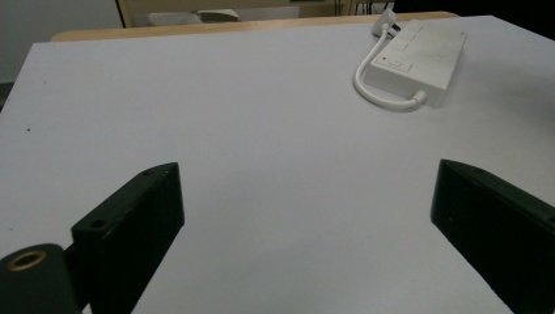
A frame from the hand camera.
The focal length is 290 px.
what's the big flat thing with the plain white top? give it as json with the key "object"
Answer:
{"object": "table"}
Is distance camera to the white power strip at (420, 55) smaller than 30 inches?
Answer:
Yes.
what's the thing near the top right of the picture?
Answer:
it's a power strip with its cord attached.
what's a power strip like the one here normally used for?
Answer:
it's used to plug several electrical devices into one wall outlet.
